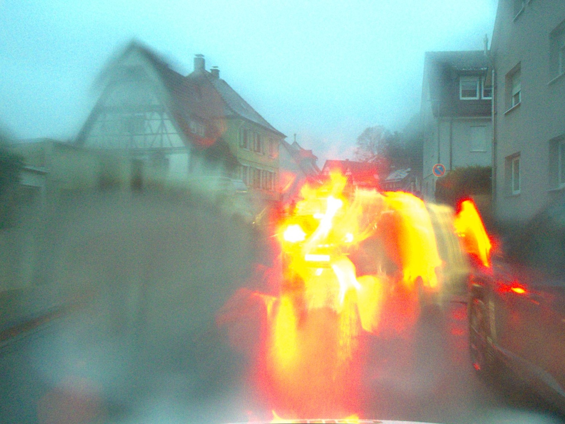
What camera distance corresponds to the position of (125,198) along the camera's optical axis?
97.7 ft

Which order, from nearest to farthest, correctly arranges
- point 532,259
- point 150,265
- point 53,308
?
point 532,259, point 53,308, point 150,265

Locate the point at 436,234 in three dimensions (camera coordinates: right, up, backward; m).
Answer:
(3.56, -0.49, -13.03)

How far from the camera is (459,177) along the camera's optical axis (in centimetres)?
2134

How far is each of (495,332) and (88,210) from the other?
945 inches

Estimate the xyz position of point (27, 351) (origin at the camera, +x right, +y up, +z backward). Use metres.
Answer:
(-2.73, -1.42, -6.25)

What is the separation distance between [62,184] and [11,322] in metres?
18.2

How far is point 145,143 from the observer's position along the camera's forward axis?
36114 millimetres

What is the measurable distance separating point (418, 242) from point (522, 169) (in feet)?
21.5

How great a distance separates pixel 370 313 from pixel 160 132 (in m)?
29.6

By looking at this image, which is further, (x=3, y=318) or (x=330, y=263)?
(x=330, y=263)

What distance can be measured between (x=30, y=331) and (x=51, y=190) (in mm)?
17255

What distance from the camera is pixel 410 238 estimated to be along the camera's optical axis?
13.1 meters

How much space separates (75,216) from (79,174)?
180cm

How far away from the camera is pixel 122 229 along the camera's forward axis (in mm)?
29622

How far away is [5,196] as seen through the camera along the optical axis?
31.4ft

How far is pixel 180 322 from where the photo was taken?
7794 millimetres

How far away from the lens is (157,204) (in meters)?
29.8

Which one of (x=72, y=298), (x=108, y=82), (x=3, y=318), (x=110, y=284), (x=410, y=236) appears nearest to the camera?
(x=3, y=318)

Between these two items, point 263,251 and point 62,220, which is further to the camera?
point 62,220

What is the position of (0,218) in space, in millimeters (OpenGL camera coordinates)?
(-4686, -101, -9691)

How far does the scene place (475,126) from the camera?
104 feet

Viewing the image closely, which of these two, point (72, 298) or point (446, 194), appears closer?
point (72, 298)
